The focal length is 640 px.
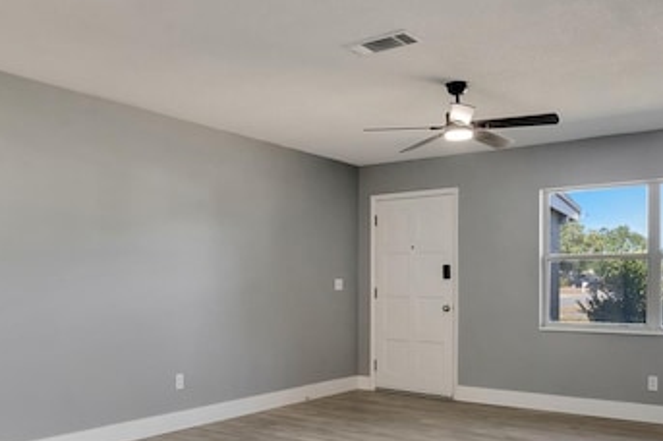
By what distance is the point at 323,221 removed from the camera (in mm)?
7179

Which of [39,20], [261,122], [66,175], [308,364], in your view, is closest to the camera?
[39,20]

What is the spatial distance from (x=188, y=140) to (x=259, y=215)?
1.07 meters

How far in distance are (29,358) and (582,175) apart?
497 cm

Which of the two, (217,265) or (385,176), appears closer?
(217,265)

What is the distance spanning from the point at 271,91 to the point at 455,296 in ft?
10.6

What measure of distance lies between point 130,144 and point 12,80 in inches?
38.1

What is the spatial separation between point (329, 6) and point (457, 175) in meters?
3.91

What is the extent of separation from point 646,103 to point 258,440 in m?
4.00

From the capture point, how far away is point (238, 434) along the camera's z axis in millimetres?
5218

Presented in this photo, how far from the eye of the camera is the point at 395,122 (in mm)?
5586

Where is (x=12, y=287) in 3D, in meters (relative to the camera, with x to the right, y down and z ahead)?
(-2.16, 0.46, 4.44)

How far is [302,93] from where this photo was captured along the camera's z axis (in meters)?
4.76

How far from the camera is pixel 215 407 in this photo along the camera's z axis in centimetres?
573

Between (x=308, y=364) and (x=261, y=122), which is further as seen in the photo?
(x=308, y=364)

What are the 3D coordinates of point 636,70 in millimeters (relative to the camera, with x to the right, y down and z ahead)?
(1967, -956, 4104)

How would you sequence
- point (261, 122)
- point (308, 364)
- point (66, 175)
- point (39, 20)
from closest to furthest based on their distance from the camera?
point (39, 20)
point (66, 175)
point (261, 122)
point (308, 364)

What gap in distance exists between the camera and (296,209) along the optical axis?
6830 mm

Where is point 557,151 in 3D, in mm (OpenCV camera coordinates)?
(2224, -664, 6237)

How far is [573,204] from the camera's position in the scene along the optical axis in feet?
20.4

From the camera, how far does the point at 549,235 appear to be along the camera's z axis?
6.30 m

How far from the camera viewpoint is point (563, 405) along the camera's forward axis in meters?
5.93

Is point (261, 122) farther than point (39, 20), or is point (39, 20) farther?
point (261, 122)
